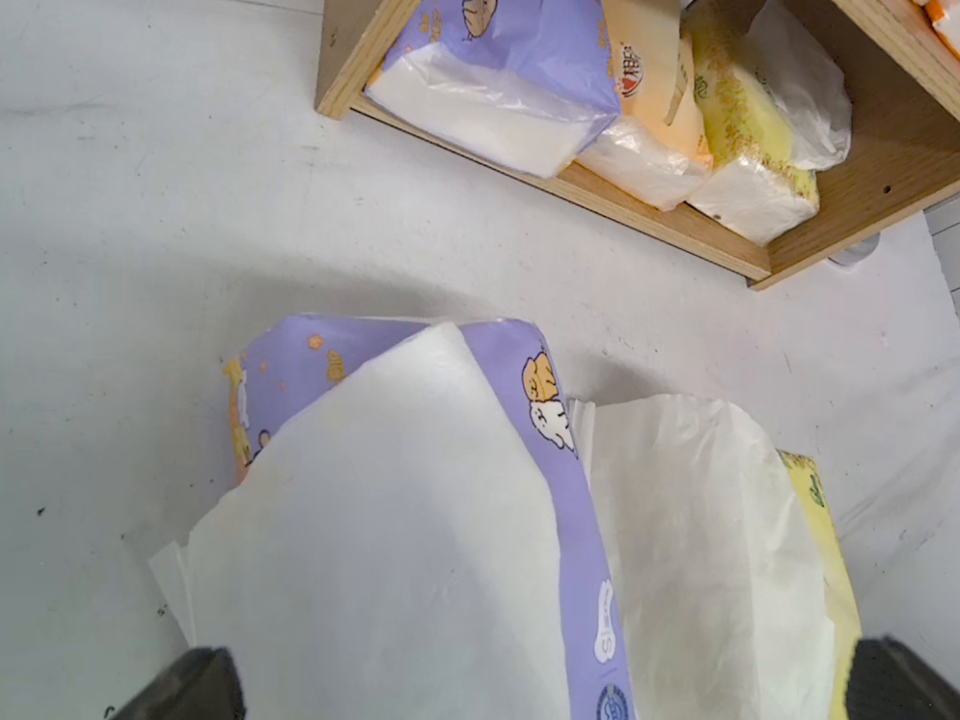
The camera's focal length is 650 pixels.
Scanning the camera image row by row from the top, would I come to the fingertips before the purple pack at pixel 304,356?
No.
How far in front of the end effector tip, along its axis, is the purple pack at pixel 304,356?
8.7 centimeters.
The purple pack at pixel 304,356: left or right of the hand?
Left.
